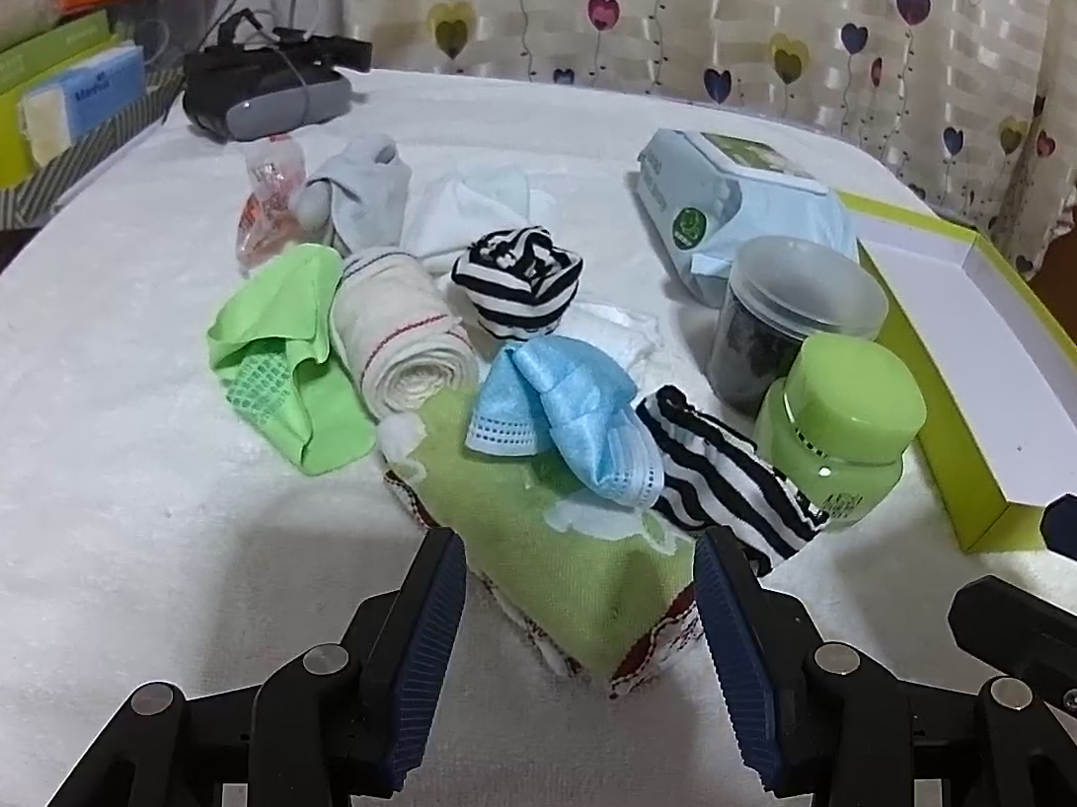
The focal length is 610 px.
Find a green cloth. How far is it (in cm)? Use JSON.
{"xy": [268, 339], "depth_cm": 20.8}
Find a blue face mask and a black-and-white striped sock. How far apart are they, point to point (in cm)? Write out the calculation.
Blue face mask: at (553, 393), depth: about 15.1 cm
Black-and-white striped sock: at (519, 281), depth: about 22.5 cm
Difference across the image: about 4.3 cm
Depth difference = 22.5 - 15.1 = 7.4 cm
Distance = sqrt(difference across the image^2 + depth difference^2) = sqrt(4.3^2 + 7.4^2) = 8.6 cm
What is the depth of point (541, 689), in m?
0.158
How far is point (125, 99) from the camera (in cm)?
41.6
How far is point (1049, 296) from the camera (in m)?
0.907
